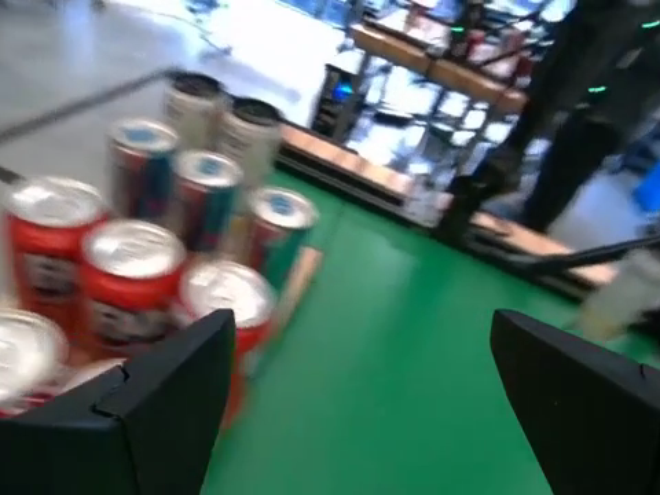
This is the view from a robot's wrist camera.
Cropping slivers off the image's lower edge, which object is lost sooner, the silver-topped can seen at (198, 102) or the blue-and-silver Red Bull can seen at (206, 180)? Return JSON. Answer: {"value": "the blue-and-silver Red Bull can"}
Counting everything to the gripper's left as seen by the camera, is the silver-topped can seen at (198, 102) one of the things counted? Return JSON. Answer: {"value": "yes"}
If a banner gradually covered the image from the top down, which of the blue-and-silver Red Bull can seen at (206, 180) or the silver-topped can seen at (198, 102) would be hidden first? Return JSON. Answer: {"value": "the silver-topped can"}
